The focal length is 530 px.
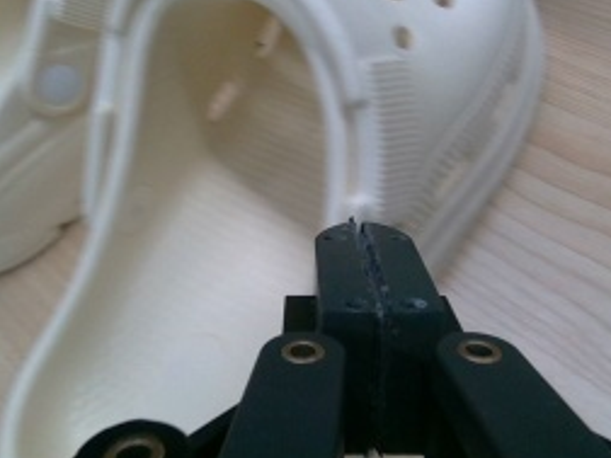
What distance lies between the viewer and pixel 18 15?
0.778ft

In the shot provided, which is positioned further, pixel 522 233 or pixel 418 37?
pixel 522 233

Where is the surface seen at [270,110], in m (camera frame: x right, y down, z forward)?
(-0.014, -0.048, 0.217)

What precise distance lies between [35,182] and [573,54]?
218mm

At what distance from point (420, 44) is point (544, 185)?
0.263ft

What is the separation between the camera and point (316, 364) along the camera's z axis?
7.0cm

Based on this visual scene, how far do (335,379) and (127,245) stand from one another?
15.4 cm

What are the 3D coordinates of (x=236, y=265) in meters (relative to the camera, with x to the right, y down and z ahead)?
(-0.026, 0.014, 0.201)

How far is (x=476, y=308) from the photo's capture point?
174mm

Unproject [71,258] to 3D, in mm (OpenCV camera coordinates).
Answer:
(-99, 12, 225)

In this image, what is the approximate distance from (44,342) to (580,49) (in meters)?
0.24

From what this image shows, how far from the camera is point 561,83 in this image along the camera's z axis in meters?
0.20

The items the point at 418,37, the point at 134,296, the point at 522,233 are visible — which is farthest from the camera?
the point at 134,296

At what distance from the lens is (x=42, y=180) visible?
8.21 inches

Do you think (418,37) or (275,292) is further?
(275,292)

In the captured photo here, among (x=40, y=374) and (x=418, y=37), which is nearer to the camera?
(x=418, y=37)

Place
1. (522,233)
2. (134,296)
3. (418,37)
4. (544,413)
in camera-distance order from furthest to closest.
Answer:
(134,296), (522,233), (418,37), (544,413)

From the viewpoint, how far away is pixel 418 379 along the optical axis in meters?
0.08

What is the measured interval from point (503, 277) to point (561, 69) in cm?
9.1

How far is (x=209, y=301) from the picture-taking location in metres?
0.20

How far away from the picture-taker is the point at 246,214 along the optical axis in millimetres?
209

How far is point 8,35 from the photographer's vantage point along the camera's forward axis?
23.9cm
